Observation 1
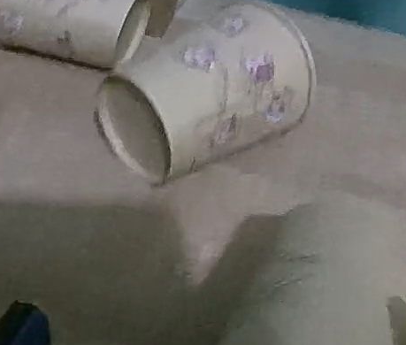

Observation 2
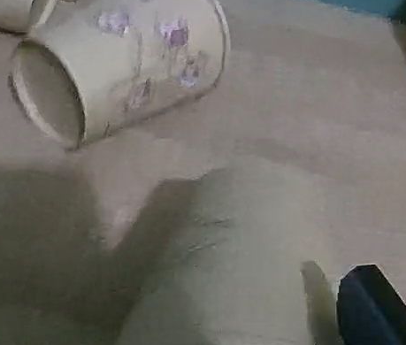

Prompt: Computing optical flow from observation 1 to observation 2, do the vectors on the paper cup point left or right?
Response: Left.

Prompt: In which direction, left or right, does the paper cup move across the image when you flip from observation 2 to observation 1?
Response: Right.

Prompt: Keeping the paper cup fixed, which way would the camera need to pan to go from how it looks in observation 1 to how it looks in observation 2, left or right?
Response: Right.

